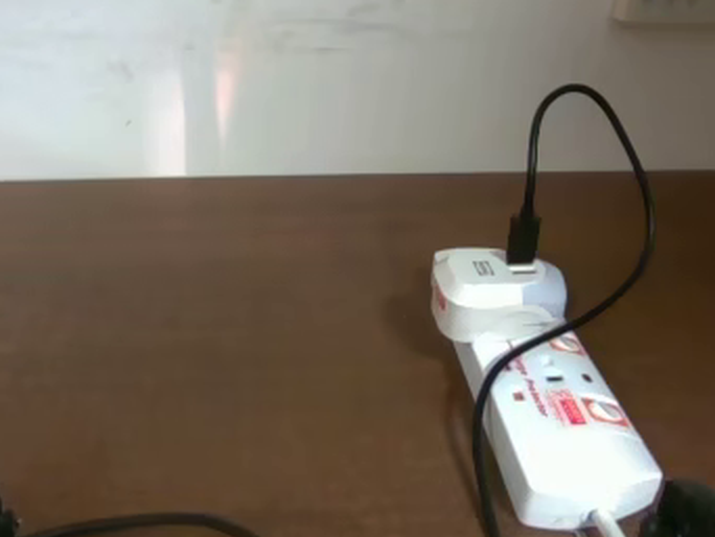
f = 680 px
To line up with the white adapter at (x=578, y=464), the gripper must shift right.
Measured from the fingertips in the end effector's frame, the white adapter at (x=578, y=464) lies 10.6 cm to the right, 13.4 cm down and 15.9 cm forward.
